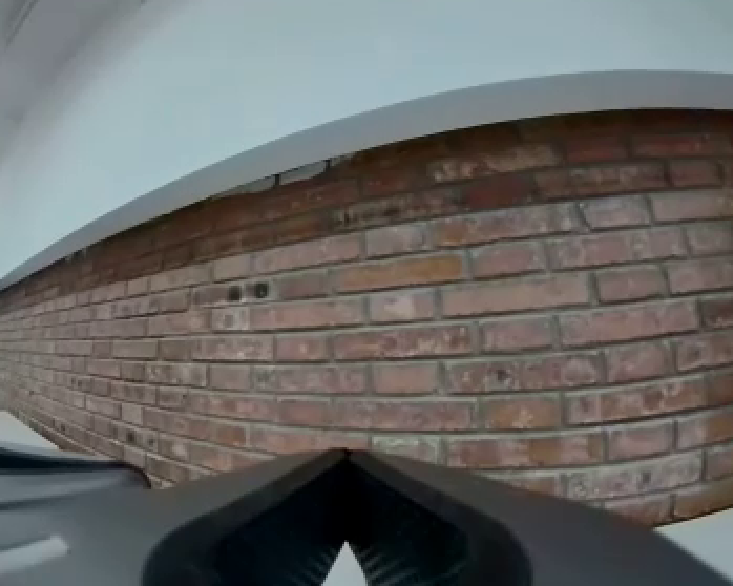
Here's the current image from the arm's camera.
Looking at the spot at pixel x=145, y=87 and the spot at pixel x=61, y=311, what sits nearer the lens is the spot at pixel x=145, y=87.
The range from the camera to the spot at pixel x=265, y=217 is sixty-three centimetres.
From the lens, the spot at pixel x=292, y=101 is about forty-eight centimetres away.
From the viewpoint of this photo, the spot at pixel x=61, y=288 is ninety-four centimetres away.
